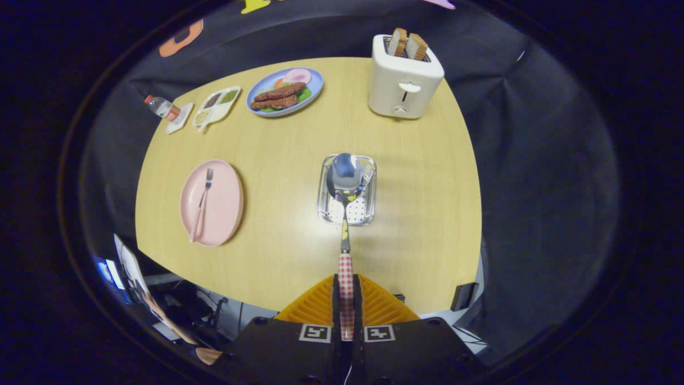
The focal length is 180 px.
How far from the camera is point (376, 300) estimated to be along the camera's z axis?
0.09m

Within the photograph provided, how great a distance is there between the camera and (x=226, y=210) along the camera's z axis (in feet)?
1.08

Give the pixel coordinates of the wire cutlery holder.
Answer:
(370,191)

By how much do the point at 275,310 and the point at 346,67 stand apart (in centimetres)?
74.4

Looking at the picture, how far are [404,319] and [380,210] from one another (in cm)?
25.9

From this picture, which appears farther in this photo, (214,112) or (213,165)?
(214,112)

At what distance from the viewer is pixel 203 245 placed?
29.7cm

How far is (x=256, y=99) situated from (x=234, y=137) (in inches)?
4.79

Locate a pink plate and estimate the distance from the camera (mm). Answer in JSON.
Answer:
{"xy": [224, 204], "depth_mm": 333}

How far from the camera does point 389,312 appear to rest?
7.8 centimetres

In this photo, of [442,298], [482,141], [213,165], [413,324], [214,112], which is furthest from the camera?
[482,141]

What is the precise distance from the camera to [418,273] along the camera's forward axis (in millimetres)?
288

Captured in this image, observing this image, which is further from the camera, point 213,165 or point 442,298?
point 213,165

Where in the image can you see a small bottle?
(161, 107)

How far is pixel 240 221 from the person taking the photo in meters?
0.33

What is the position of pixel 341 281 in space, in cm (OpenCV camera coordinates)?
(-0.1, 7.8, 12.3)

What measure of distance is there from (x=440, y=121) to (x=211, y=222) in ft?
1.98

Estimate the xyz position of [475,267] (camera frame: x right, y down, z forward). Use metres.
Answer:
(0.289, 0.186, 0.279)

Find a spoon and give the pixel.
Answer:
(344, 218)

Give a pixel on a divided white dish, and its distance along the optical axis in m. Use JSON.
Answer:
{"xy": [217, 105], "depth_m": 0.382}

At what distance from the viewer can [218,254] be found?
0.32m

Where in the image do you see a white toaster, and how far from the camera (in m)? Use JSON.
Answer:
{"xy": [403, 77], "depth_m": 0.234}

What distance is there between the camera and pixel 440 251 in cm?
29.4
